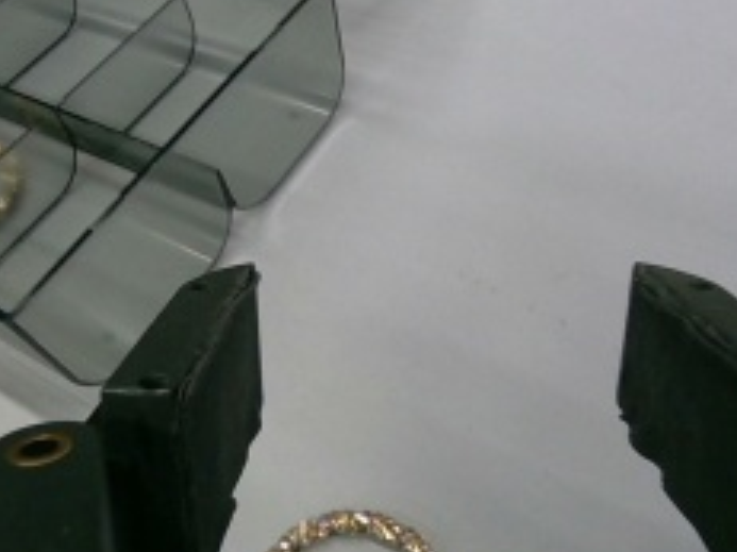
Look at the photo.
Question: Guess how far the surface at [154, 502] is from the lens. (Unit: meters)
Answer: Around 0.070 meters.

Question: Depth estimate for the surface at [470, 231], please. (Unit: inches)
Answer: Somewhere near 7.5 inches.

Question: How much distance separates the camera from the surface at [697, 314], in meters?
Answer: 0.083 meters.

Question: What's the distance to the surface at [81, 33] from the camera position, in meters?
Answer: The camera is 0.259 meters from the surface at [81, 33].

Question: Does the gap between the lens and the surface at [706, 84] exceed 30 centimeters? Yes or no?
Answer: no

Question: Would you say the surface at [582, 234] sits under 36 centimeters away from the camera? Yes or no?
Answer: yes

